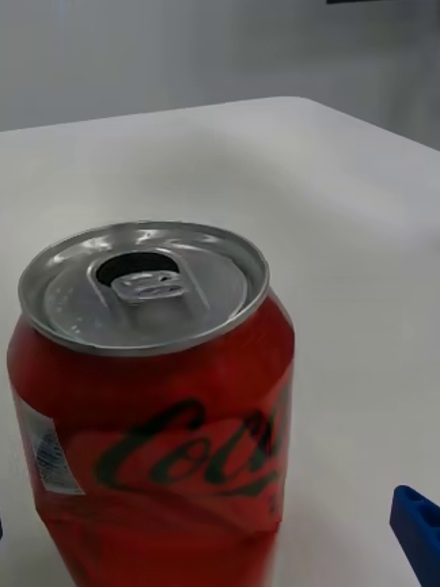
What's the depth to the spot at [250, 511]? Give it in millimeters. 124 mm.
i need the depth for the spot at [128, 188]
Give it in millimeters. 530 mm.
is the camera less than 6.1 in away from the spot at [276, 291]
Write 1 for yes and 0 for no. 0
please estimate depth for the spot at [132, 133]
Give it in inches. 28.3 in.
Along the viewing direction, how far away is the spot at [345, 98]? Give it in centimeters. 173.0 cm.
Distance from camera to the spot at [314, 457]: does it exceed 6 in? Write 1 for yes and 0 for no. 1
